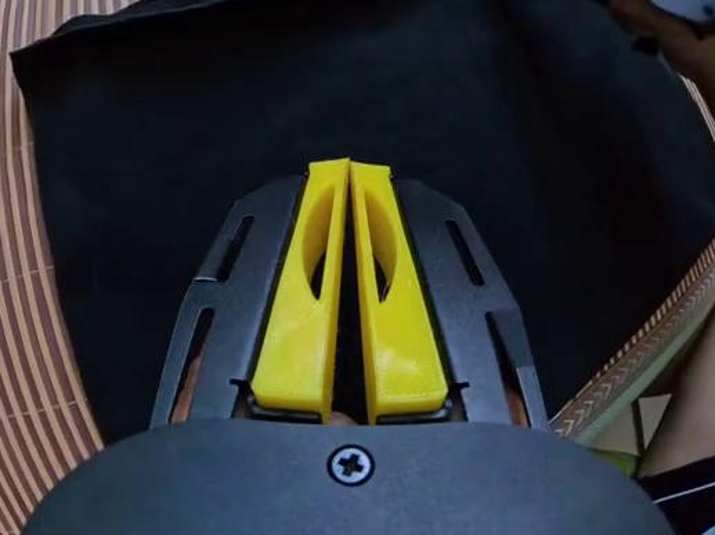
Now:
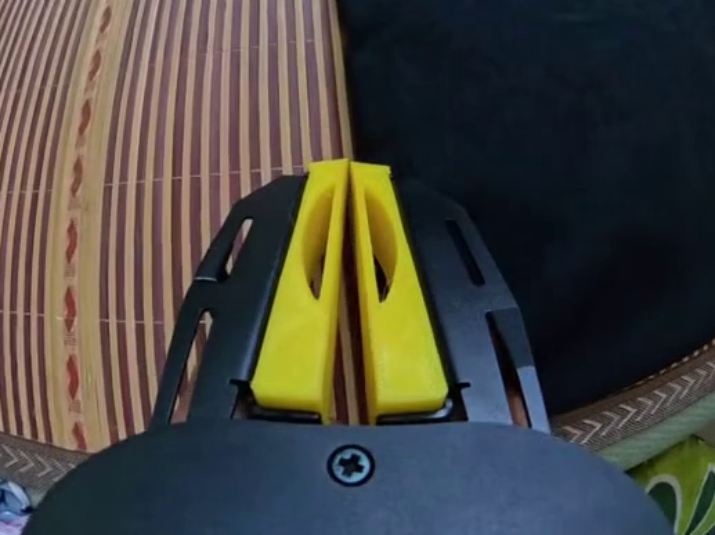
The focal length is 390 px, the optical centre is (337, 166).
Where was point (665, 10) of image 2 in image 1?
[435, 129]
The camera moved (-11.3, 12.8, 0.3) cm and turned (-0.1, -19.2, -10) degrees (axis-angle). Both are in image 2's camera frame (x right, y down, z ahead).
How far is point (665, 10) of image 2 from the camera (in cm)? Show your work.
In image 1: (435, 129)
Lens distortion: too large to triangulate
Depth ~ 25.0 cm
